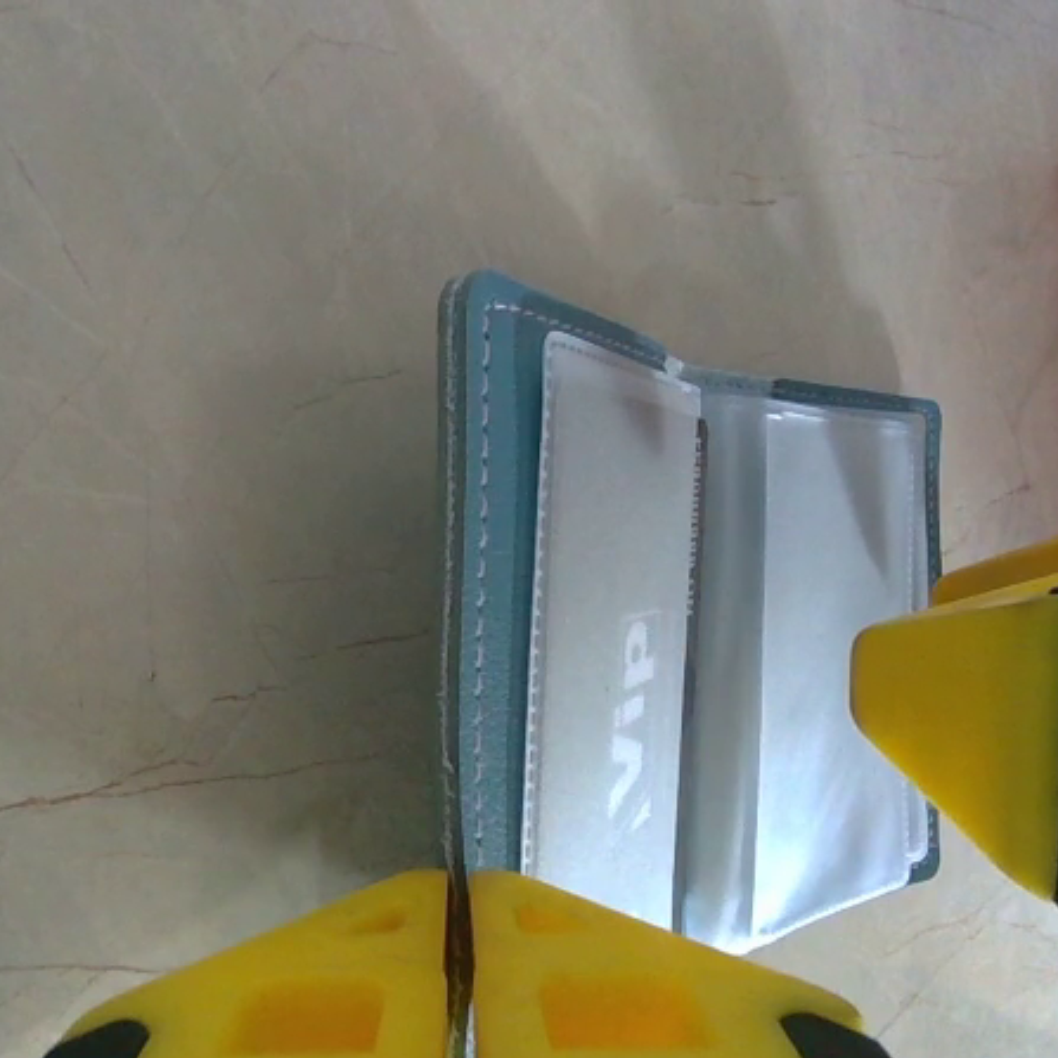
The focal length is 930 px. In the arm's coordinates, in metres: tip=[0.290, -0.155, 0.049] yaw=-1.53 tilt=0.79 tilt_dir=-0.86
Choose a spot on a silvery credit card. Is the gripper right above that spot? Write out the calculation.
Silvery credit card: at (618, 472)
Where the gripper would land: (303, 851)
Error right in the image ≈ 0.031 m
Error up in the image ≈ 0.048 m
Image right, in the arm's axes = (cos(yaw), sin(yaw)) = (cos(-1.53), sin(-1.53)) = (0.041, -0.999)
Image up, in the arm's axes = (-sin(yaw), cos(yaw)) = (0.999, 0.041)
Move = error right · image right + error up · image up = 0.031 · (0.041, -0.999) + 0.048 · (0.999, 0.041) = (0.049, -0.029) m
Target = tip + move = (0.290, -0.155) + (0.049, -0.029) = (0.339, -0.184) m
Length of the move = √(0.049² + (-0.029)²) = 0.057 m
Lined up (within 0.02 m)? 0.057 ≥ 0.02, so no
